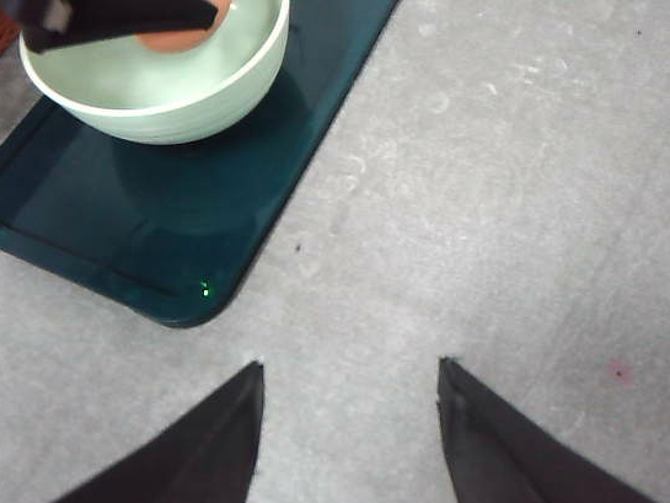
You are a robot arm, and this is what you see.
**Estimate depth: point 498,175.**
~28.9 centimetres

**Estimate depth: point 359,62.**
~32.3 centimetres

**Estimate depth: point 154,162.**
~30.6 centimetres

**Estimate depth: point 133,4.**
~22.5 centimetres

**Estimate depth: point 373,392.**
~24.8 centimetres

